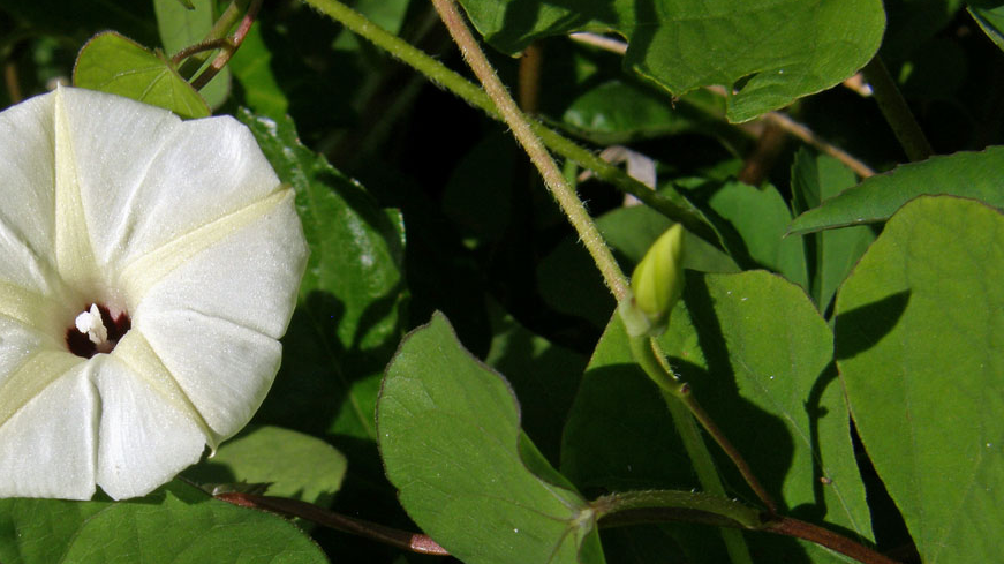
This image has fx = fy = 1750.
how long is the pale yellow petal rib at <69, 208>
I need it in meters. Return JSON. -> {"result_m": 0.014}
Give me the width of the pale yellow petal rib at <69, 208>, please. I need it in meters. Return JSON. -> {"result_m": 0.002}
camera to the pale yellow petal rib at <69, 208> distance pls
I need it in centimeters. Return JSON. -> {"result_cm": 12.3}
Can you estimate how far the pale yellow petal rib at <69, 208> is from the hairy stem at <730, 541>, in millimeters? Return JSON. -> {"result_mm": 52}
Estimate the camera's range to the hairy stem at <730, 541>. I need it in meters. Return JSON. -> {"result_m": 0.122}
